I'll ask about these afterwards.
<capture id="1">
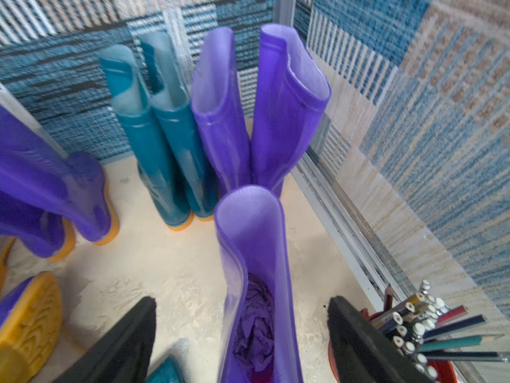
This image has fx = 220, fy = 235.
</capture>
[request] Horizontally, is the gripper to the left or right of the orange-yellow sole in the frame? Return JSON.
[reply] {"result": "right"}
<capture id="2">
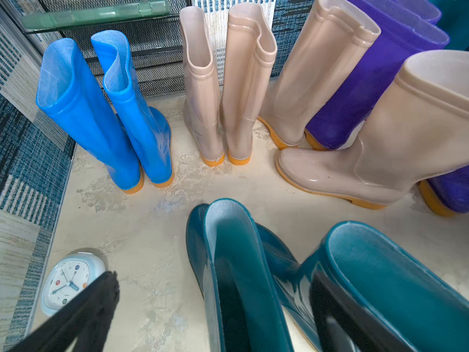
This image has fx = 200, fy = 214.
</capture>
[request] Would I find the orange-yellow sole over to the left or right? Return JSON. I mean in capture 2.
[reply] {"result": "right"}
